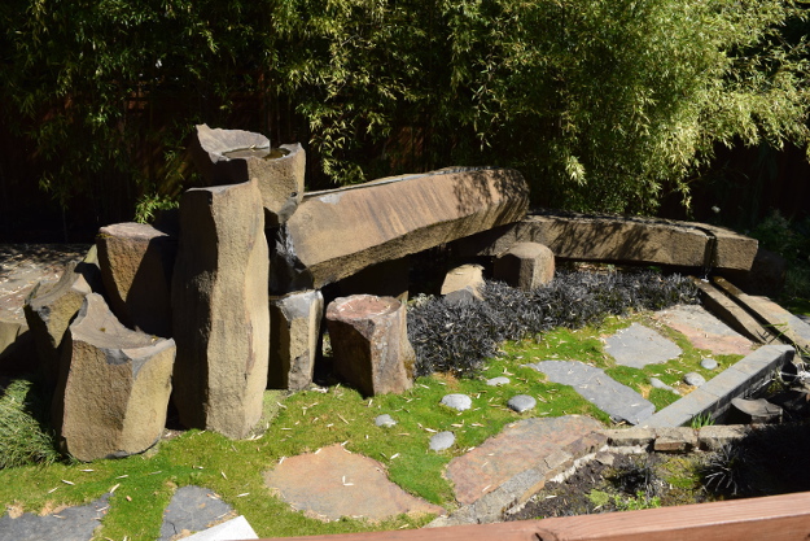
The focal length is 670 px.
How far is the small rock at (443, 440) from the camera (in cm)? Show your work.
Edges: (429, 441), (455, 441)
True size ≈ 13.8 cm
Size in the image = 455 − 429 = 26 px
Distance = focal length × true size / size in the image = 670 × 13.8 / 26 = 355.6 cm
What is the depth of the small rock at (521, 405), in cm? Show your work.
Edges: (508, 406), (535, 399)
True size ≈ 16.5 cm
Size in the image = √((535 − 508)² + (406 − 399)²) = 28 px
Distance = focal length × true size / size in the image = 670 × 16.5 / 28 = 394.8 cm
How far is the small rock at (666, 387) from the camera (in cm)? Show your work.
Edges: (649, 382), (678, 392)
True size ≈ 20.1 cm
Size in the image = √((678 − 649)² + (392 − 382)²) = 31 px
Distance = focal length × true size / size in the image = 670 × 20.1 / 31 = 434.4 cm
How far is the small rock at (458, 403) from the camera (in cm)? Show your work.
Edges: (442, 397), (471, 405)
True size ≈ 17.9 cm
Size in the image = √((471 − 442)² + (405 − 397)²) = 30 px
Distance = focal length × true size / size in the image = 670 × 17.9 / 30 = 399.8 cm
